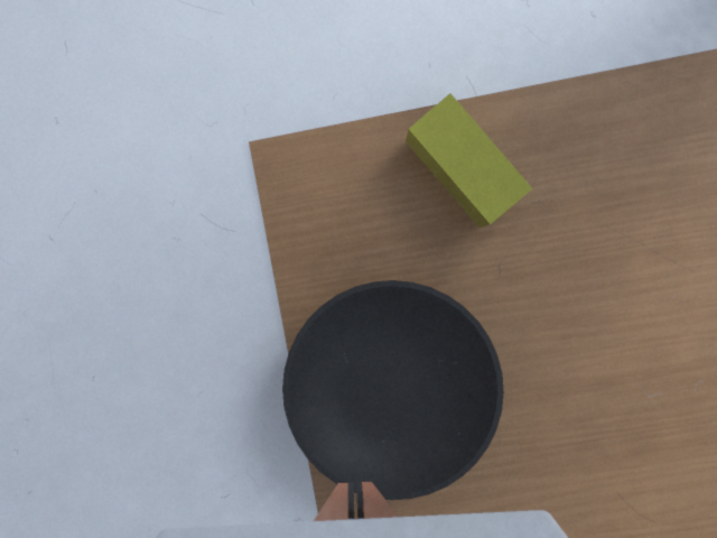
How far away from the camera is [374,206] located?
0.247m

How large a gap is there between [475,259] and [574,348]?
0.238 feet

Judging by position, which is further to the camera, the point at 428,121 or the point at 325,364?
the point at 325,364

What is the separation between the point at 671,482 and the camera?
0.243 metres

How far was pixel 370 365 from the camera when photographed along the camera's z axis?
0.245m

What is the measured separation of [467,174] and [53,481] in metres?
0.291

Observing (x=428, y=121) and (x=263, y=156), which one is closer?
(x=428, y=121)

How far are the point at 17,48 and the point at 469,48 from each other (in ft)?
0.844

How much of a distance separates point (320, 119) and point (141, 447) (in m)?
0.214

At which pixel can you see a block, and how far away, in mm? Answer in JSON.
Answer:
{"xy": [466, 161], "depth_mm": 222}

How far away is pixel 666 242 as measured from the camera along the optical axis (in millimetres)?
241

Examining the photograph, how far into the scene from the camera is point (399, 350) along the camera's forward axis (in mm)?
244

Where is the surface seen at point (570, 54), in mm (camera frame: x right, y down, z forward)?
(116, -117, 243)

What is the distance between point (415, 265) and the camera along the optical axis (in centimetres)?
24.7

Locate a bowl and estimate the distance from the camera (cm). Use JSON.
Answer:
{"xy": [393, 389], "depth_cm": 24.5}

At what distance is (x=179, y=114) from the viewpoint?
252 millimetres

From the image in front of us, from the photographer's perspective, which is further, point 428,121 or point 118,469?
point 118,469

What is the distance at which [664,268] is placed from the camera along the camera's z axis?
0.242m

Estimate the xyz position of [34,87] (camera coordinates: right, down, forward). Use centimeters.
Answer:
(-18.6, -10.4, 25.5)
